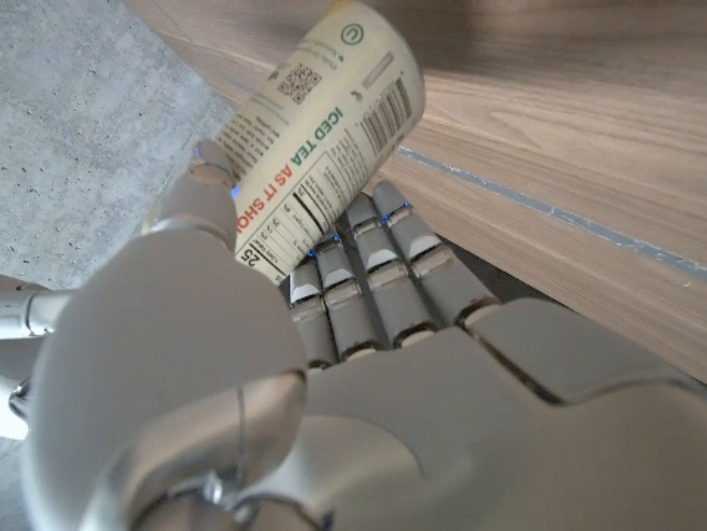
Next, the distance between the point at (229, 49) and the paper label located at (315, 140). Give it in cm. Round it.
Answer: That's roughly 46 centimetres.
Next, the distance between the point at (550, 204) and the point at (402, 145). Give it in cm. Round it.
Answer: That's roughly 16 centimetres.
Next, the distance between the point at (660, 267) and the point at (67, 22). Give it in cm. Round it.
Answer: That's roughly 93 centimetres.
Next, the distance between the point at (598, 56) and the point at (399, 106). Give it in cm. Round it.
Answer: That's roughly 10 centimetres.
